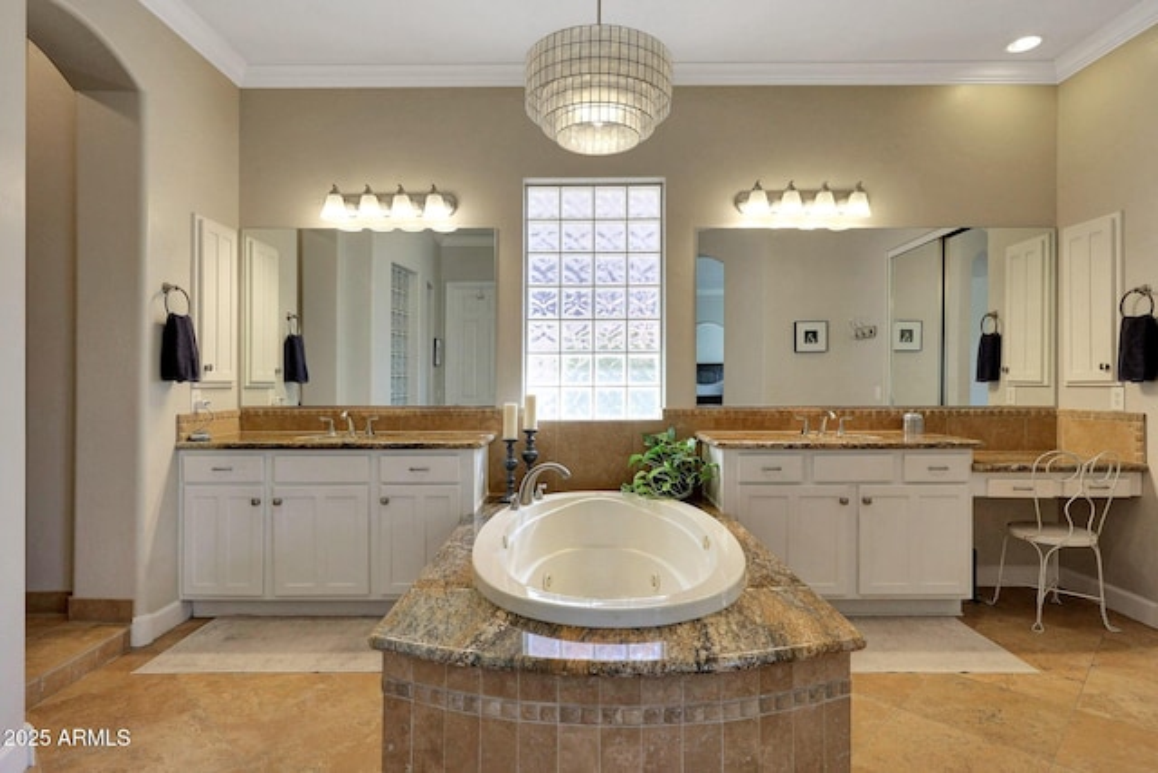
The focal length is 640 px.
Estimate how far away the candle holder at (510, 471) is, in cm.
305.3
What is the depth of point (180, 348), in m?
2.89
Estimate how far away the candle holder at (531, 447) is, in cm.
308.6
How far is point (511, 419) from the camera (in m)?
3.03
